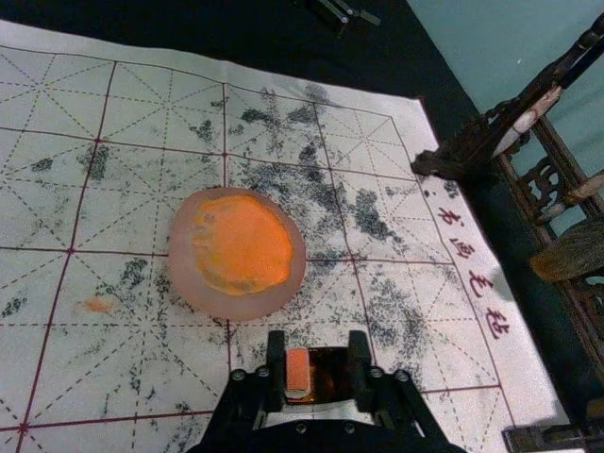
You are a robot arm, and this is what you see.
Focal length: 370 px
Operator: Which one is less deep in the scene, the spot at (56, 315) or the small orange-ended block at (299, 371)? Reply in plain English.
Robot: The small orange-ended block at (299, 371), by the look of it.
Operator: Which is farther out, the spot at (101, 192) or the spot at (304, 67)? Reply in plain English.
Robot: The more distant is the spot at (304, 67).
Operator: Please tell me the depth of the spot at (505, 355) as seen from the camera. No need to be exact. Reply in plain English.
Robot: 29 cm.
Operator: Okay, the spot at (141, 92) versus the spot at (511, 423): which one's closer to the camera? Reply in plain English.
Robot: The spot at (511, 423) is nearer the lens.
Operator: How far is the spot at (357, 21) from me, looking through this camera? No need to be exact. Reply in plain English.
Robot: Roughly 30 cm from the viewpoint.
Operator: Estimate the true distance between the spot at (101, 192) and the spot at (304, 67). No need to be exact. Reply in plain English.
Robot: ~28 cm
